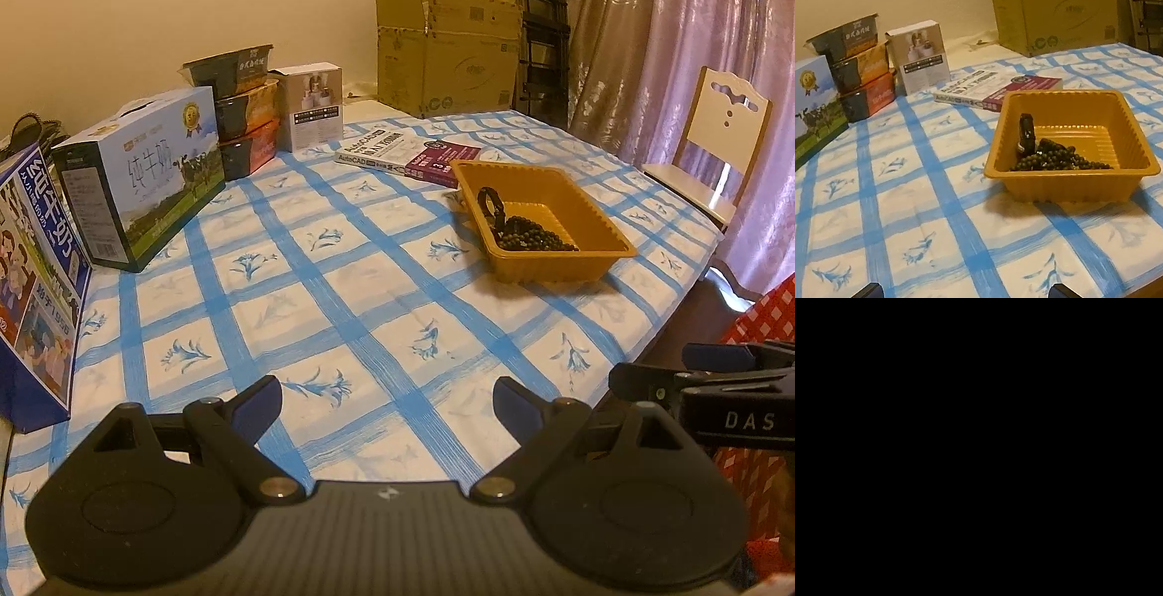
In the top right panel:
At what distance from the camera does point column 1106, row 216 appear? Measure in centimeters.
It's roughly 35.7 cm from the lens.

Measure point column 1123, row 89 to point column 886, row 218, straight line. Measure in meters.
approx 0.610 m

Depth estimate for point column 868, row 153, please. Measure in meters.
Its depth is about 0.597 m.

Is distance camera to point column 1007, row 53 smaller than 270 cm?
Yes

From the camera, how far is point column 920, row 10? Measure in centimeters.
130.2 cm or so.

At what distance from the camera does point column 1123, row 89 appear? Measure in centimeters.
That's 70.6 cm.

